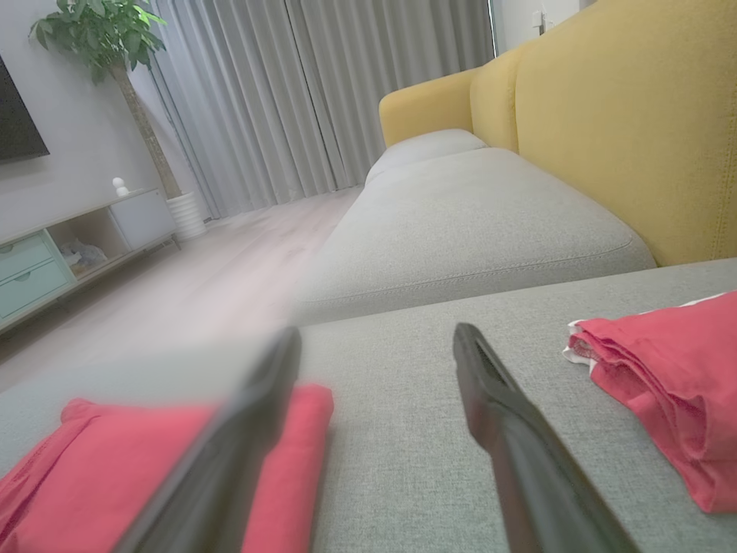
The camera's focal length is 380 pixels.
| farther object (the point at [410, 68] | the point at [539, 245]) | The point at [410, 68] |
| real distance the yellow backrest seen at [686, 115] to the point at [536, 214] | 0.7 ft |
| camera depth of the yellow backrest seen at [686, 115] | 1.5 ft |
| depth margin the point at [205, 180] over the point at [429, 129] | 4.1 ft |
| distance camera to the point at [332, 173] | 12.1 ft |
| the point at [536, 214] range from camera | 2.0 ft |
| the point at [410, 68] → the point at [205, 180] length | 7.2 ft |
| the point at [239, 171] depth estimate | 12.4 ft |
